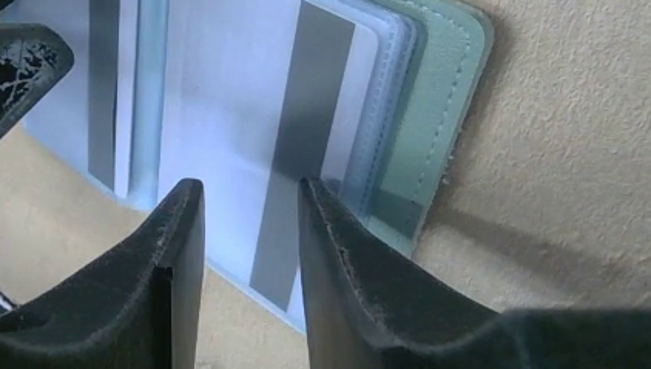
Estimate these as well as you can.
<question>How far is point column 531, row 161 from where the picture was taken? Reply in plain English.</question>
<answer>Point column 531, row 161 appears at a camera distance of 5.2in.</answer>
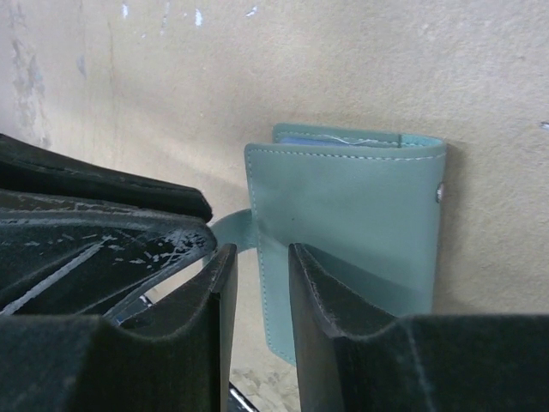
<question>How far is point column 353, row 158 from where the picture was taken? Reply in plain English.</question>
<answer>Point column 353, row 158 appears at a camera distance of 4.8in.</answer>
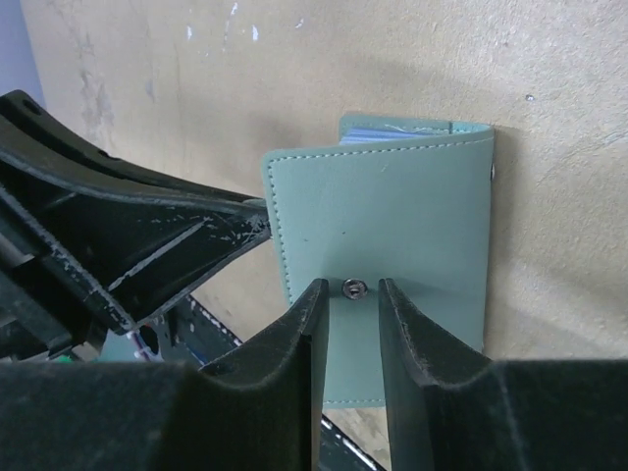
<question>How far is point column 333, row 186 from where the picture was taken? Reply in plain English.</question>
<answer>Point column 333, row 186 appears at a camera distance of 5.8in.</answer>
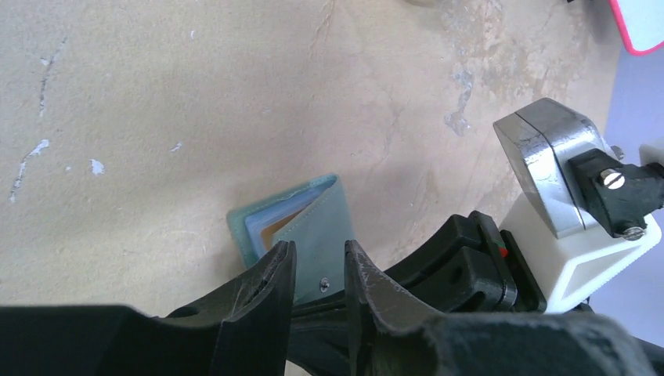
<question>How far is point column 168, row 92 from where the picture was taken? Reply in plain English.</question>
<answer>Point column 168, row 92 appears at a camera distance of 6.7in.</answer>
